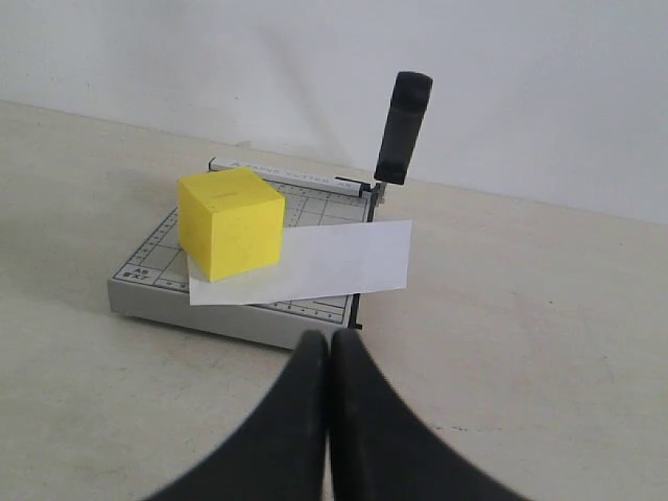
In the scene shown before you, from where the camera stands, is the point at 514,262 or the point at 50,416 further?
the point at 514,262

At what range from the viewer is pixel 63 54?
2.262 feet

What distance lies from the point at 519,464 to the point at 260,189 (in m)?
0.258

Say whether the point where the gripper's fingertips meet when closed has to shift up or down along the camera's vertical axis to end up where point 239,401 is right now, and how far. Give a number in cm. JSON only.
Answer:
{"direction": "down", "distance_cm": 8.2}

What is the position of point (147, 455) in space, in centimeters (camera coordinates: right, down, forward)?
(-10.7, 13.2, 30.2)

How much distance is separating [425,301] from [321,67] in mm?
328

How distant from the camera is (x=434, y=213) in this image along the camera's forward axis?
0.607 metres

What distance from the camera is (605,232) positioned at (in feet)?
2.035

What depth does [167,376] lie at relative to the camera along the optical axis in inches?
13.91

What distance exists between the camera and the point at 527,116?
2.012ft

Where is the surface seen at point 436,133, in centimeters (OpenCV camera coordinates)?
(13.1, -12.0, 64.6)

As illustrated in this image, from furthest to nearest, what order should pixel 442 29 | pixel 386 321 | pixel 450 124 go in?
1. pixel 450 124
2. pixel 442 29
3. pixel 386 321

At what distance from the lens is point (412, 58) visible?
1.986 ft

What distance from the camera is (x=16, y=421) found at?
0.310m

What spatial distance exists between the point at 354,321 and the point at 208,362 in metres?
0.108

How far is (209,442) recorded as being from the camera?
31.5 centimetres

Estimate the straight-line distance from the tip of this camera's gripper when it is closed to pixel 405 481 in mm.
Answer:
58

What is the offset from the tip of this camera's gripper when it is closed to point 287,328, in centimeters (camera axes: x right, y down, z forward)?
(-3.1, 4.0, 24.9)

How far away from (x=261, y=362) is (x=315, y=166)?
360mm

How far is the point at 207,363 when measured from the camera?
0.367m

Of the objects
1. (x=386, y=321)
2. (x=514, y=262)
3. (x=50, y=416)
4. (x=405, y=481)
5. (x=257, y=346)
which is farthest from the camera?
(x=514, y=262)

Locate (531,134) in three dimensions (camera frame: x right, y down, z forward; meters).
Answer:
(0.241, -0.114, 0.624)

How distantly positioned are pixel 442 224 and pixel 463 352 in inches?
8.07

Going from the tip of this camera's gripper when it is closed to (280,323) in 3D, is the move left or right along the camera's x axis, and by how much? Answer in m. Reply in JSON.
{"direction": "left", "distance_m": 0.037}

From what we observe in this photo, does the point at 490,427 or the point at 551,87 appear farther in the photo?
the point at 551,87

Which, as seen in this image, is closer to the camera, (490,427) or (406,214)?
(490,427)

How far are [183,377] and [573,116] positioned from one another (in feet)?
1.681
